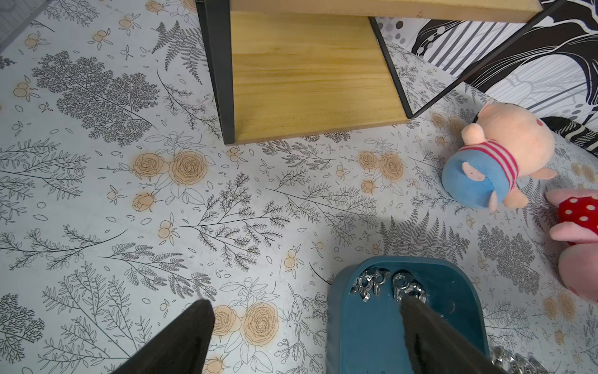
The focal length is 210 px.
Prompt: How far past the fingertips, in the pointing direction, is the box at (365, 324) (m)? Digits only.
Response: 0.090

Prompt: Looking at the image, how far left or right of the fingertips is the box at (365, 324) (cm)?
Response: 7.4 right

